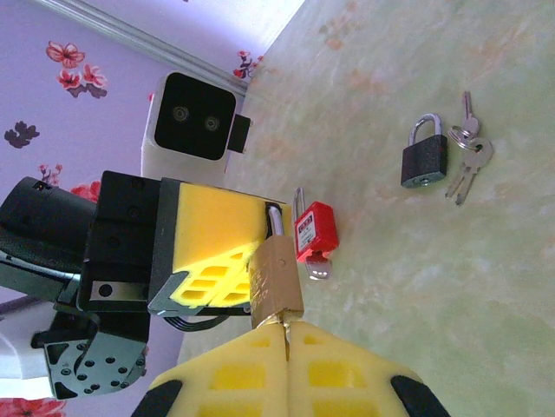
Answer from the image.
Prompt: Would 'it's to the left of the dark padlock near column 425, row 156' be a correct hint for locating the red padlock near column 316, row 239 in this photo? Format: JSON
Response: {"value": "yes"}

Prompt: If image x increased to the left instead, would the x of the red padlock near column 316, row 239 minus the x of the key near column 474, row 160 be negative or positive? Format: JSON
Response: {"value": "positive"}

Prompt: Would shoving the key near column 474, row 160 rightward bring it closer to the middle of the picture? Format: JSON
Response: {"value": "no"}

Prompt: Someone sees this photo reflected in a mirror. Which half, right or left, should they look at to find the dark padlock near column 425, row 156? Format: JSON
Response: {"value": "left"}

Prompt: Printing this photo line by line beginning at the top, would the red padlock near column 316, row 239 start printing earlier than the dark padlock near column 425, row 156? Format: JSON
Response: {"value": "no"}

